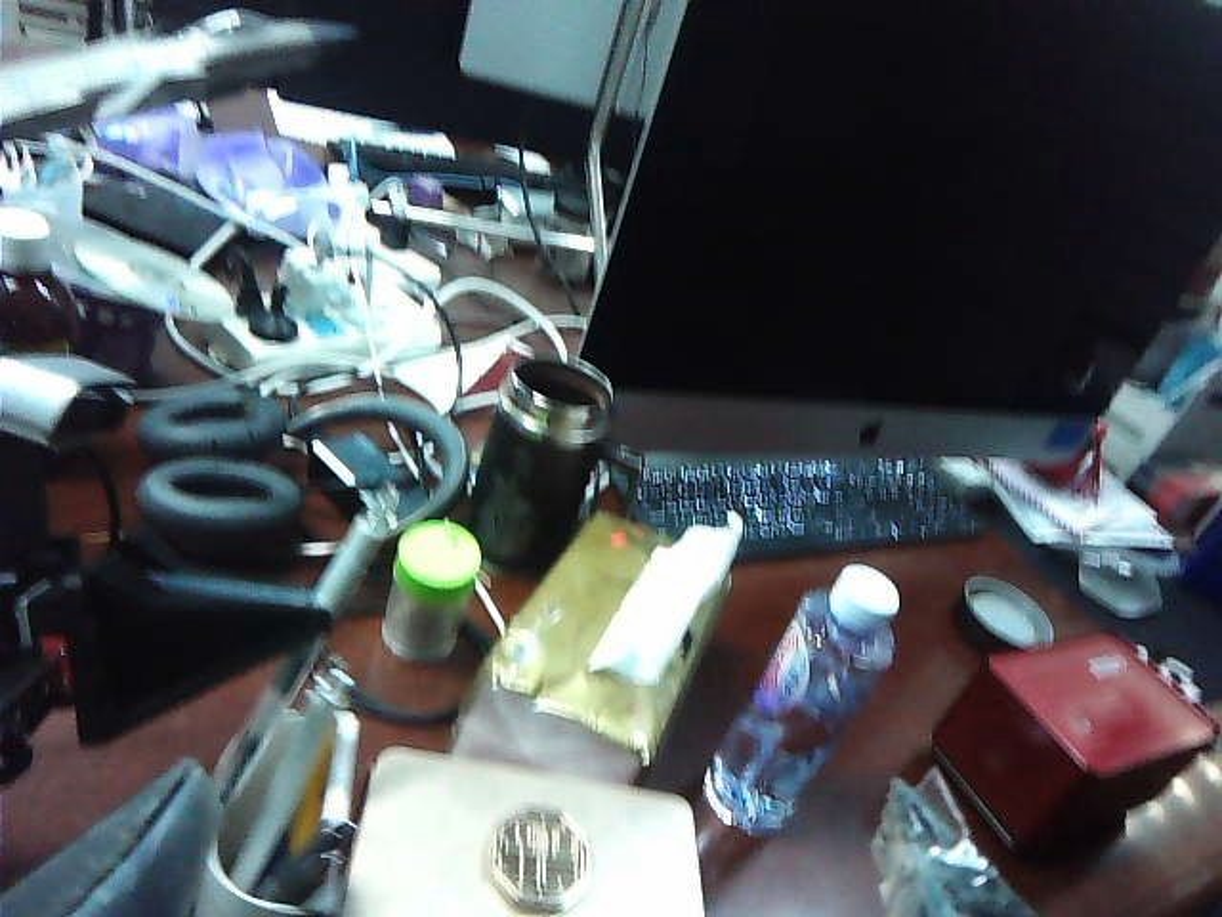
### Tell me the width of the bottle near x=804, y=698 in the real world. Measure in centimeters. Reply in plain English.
In reality, the bottle near x=804, y=698 is 5.3 cm wide.

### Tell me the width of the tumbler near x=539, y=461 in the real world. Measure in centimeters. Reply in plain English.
In reality, the tumbler near x=539, y=461 is 8.0 cm wide.

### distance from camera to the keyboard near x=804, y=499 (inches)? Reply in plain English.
Relative to the camera, the keyboard near x=804, y=499 sits at a depth of 34.4 in.

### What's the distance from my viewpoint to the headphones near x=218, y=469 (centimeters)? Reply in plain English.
Relative to the camera, the headphones near x=218, y=469 sits at a depth of 58.9 cm.

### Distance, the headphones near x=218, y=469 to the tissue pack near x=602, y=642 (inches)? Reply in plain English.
The real-world distance between the headphones near x=218, y=469 and the tissue pack near x=602, y=642 is approximately 11.6 in.

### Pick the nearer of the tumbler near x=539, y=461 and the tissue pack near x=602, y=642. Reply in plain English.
Between the tissue pack near x=602, y=642 and the tumbler near x=539, y=461, the nearer to the camera turns out to be the tissue pack.

